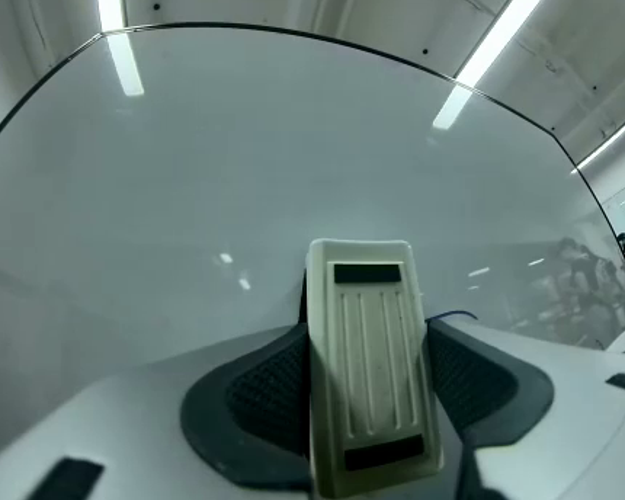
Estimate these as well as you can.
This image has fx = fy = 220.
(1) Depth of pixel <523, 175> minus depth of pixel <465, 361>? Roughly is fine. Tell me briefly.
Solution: 6 in, approximately.
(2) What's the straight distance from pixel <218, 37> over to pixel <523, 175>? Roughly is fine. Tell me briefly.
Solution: Roughly 20 in.
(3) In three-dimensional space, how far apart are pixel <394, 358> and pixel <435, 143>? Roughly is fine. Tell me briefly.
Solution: Approximately 9 in.
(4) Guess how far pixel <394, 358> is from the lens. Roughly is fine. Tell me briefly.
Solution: Somewhere near 3 in.
